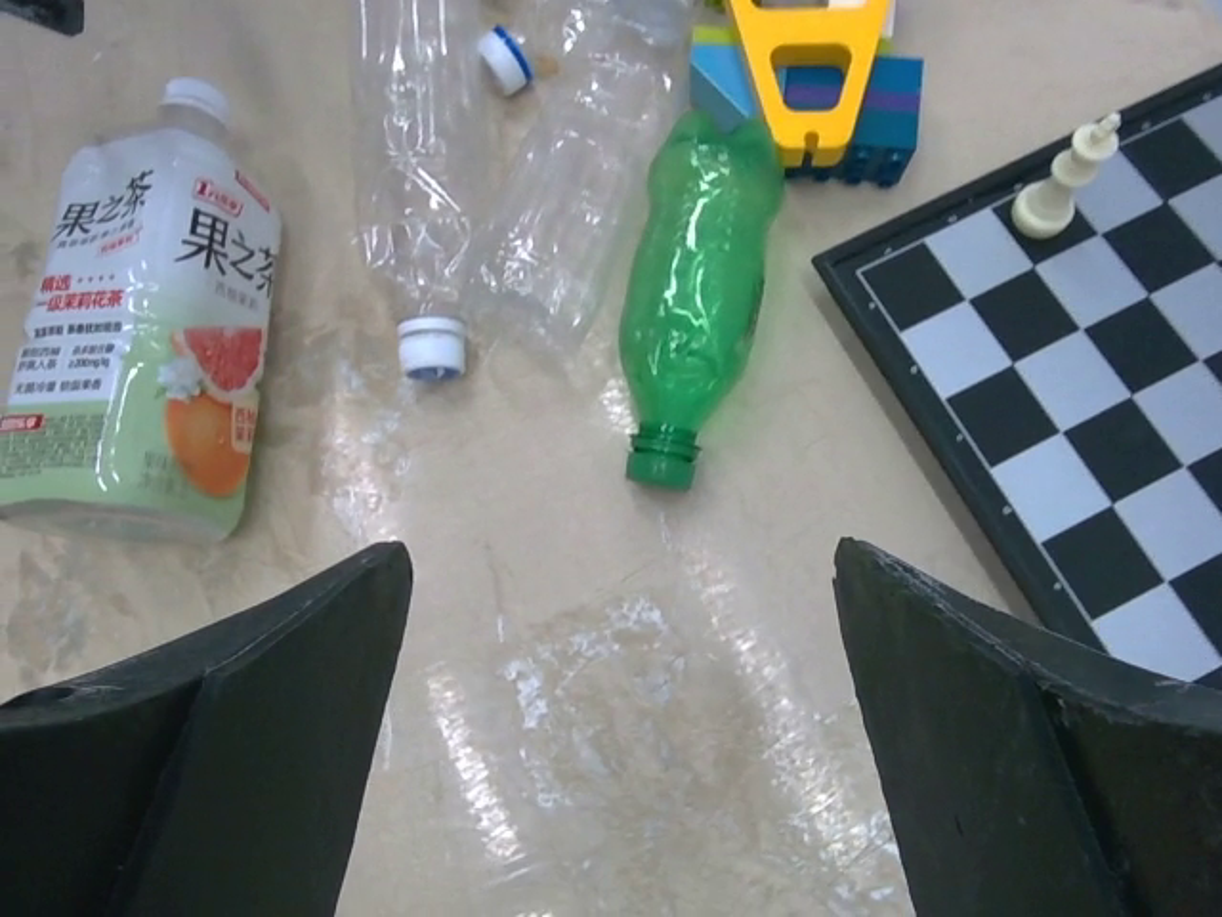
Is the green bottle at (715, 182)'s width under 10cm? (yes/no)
yes
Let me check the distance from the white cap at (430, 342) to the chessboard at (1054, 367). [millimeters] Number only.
275
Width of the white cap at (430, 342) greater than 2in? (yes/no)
no
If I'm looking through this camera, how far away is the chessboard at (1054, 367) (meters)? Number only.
0.324
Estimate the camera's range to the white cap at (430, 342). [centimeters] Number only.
33.8
